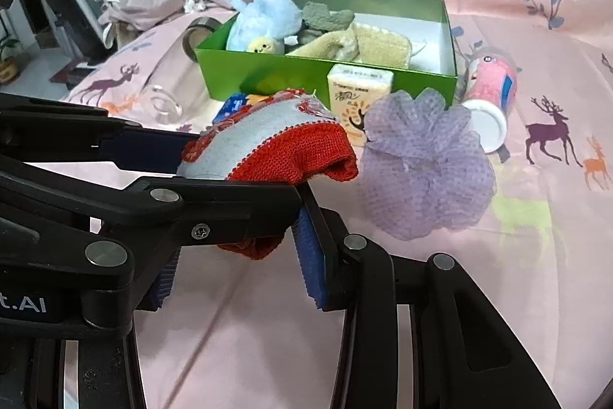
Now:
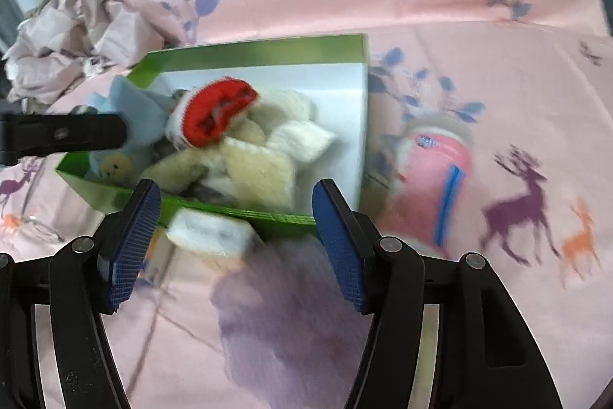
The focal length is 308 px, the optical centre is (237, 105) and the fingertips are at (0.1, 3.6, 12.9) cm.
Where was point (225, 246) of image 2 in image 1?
[376, 82]
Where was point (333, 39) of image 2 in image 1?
[419, 0]
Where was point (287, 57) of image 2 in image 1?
[382, 9]
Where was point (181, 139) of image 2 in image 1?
[322, 26]
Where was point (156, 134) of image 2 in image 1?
[294, 28]
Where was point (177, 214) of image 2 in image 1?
[333, 67]
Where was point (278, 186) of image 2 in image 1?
[401, 60]
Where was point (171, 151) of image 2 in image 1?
[310, 39]
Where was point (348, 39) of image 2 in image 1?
[431, 2]
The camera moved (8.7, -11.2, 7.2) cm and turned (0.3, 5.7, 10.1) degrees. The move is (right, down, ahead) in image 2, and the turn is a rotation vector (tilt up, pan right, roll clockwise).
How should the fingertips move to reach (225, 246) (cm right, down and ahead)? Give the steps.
In image 1: (376, 82)
Lens distortion: too large to triangulate
Estimated depth: about 15.7 cm
Right of the camera: about -0.7 cm
Down from the camera: about 7.8 cm
Offset = (right, down, depth) - fingertips = (-0.7, 7.8, 15.7) - (0.1, 3.6, 12.9) = (-0.8, 4.2, 2.8) cm
If I closed now, would that point be between the fingertips? no
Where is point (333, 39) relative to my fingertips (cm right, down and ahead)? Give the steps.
In image 1: (419, 0)
Lens distortion: too large to triangulate
Estimated depth: about 29.2 cm
Right of the camera: about 9.5 cm
Down from the camera: about -6.5 cm
Offset = (right, down, depth) - fingertips = (9.5, -6.5, 29.2) - (0.1, 3.6, 12.9) = (9.4, -10.1, 16.3) cm
If I closed now, would that point be between the fingertips? no
